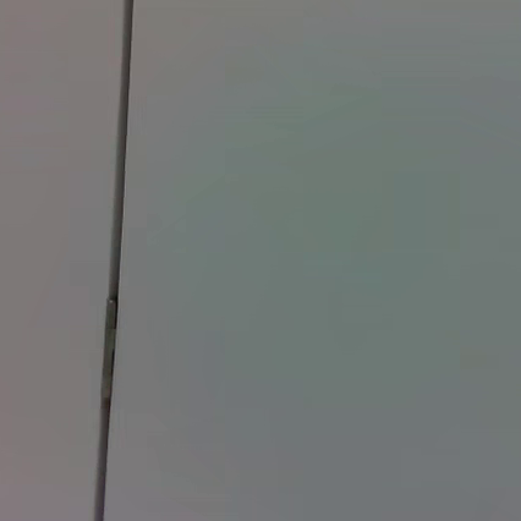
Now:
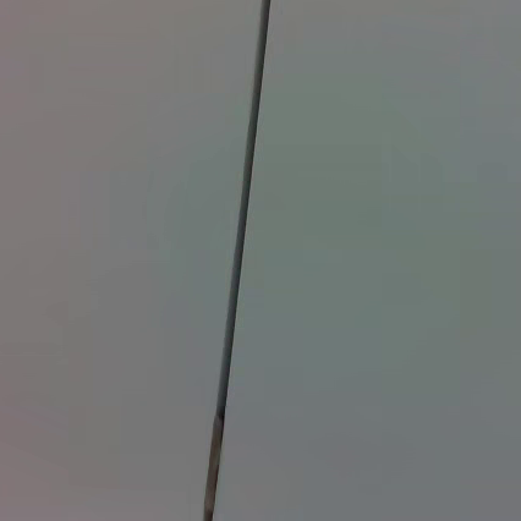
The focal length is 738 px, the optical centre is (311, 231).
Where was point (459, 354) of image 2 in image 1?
[361, 228]
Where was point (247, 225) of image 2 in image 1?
[131, 98]
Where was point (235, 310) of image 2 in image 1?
[123, 192]
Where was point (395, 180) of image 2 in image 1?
[290, 41]
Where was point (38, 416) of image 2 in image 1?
out of view
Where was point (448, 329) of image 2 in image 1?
[349, 202]
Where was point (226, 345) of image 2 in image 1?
[116, 230]
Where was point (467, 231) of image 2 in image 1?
[368, 96]
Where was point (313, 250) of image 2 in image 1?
[204, 122]
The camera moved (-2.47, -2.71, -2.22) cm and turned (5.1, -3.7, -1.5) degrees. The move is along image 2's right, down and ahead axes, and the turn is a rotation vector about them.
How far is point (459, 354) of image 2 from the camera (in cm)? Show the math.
Same point in image 1: (361, 228)
Lens distortion: small
With the camera's turn undone = (361, 228) rotated by (-5.1, 3.7, 1.5) degrees = (409, 296)
Parallax in y = 296 - 354 = -58 px
Pixels from centre = 296 - 231 = 65 px
Depth = (focal length * move down - pixels from centre * move ahead) / parallax = (738 * (-2.71) - 65 * (-2.22)) / (-58) = (-1999.98 - (-144.3)) / (-58) = -1855.68 / (-58) = 32.0 cm
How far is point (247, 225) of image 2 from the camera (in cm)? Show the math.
Same point in image 1: (131, 98)
Lens distortion: small
With the camera's turn undone = (131, 98) rotated by (-5.1, 3.7, 1.5) degrees = (185, 162)
Parallax in y = 162 - 225 = -63 px
Pixels from centre = 162 - 231 = -69 px
Depth = (focal length * move down - pixels from centre * move ahead) / parallax = (738 * (-2.71) - (-69) * (-2.22)) / (-63) = (-1999.98 - 153.18) / (-63) = -2153.16 / (-63) = 34.2 cm
